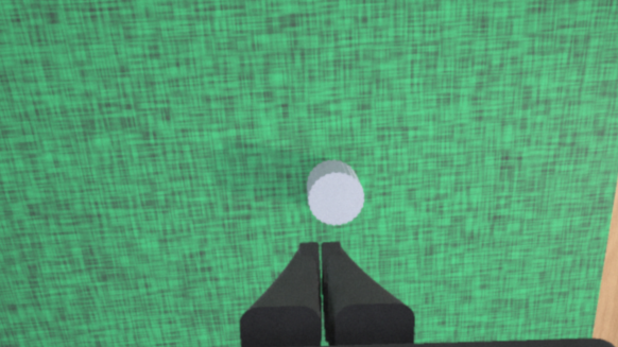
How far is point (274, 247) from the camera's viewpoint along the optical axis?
0.319 meters

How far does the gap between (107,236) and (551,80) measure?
1.129 ft

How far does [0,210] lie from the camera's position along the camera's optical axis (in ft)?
0.990

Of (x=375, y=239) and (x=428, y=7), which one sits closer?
(x=428, y=7)

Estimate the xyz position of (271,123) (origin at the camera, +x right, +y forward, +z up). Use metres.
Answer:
(-0.027, 0.290, 0.035)

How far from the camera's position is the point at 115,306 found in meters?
0.329

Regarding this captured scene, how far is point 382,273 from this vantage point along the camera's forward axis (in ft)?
1.081

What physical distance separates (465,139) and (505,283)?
13.2 centimetres

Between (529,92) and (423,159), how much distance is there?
3.49 inches

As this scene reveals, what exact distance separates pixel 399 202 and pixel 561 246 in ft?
0.466

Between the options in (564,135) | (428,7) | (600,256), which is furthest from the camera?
(600,256)

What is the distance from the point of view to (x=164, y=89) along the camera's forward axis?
280mm

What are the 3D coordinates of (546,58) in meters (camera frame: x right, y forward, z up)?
(0.167, 0.284, 0.081)

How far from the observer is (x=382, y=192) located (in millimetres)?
309

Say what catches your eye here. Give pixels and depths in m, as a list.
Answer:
- cap [335,192]: 0.274 m

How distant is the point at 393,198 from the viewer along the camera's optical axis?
311 mm

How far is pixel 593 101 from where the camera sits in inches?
11.57
